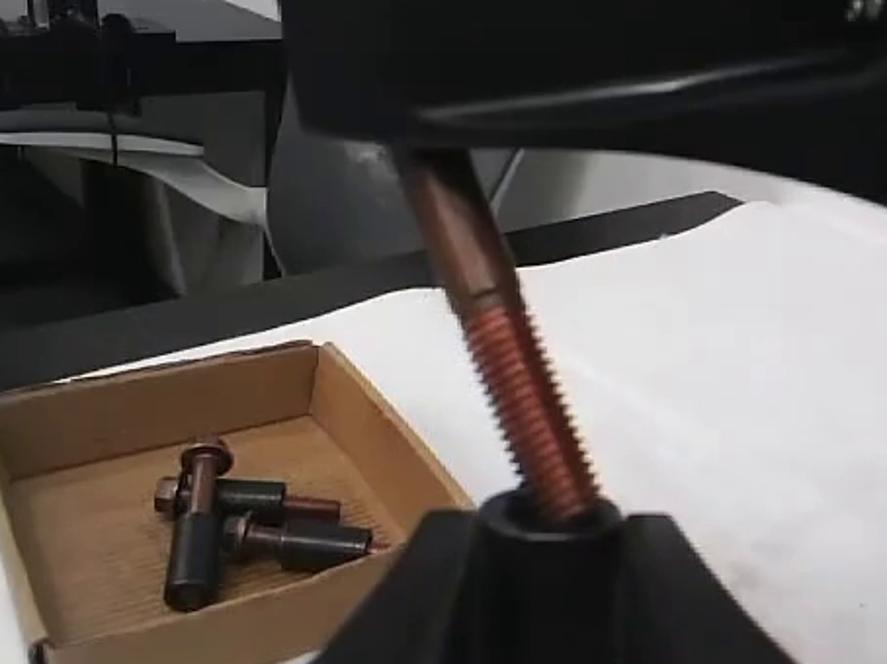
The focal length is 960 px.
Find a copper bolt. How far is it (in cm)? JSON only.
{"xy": [516, 409], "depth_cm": 11.1}
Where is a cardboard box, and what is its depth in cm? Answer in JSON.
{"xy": [10, 434], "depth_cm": 41.4}
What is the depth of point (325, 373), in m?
0.47
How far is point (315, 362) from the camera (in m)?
0.48
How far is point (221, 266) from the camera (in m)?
1.87
